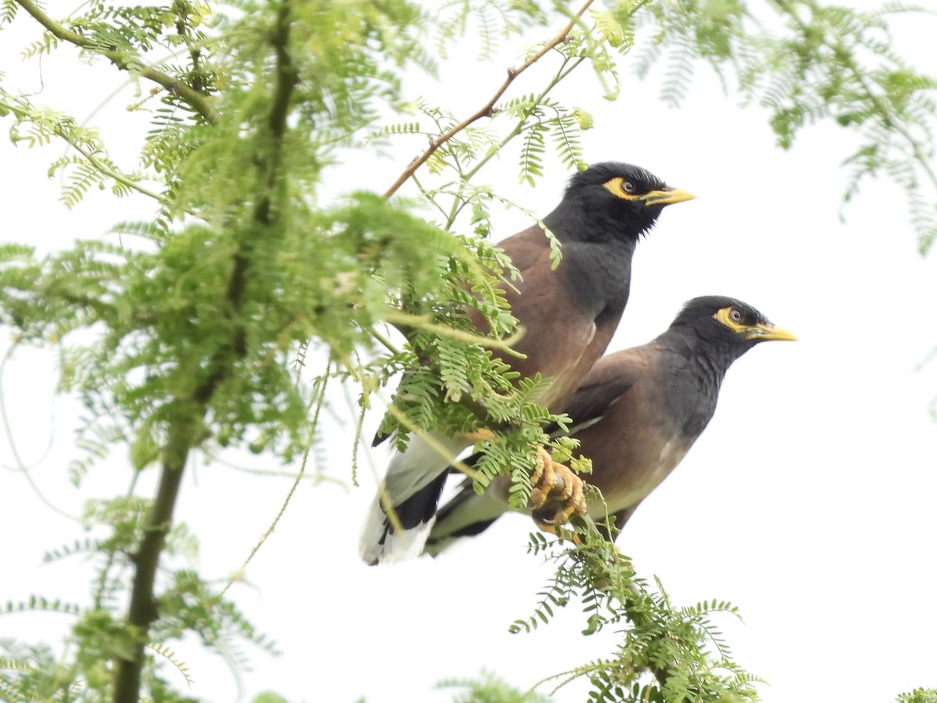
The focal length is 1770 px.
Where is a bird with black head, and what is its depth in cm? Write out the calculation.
Location: (545, 322)
Endpoints: (371, 562), (646, 170)
Span in pixels = √((646 - 371)² + (562 - 170)²) = 479 px
Physical span ≈ 21.0 cm
Distance from the camera = focal length × physical span / span in pixels = 1770 × 21.0 / 479 = 77.6 cm
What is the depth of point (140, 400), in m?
0.438
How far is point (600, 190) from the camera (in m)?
0.811
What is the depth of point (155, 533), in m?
0.438
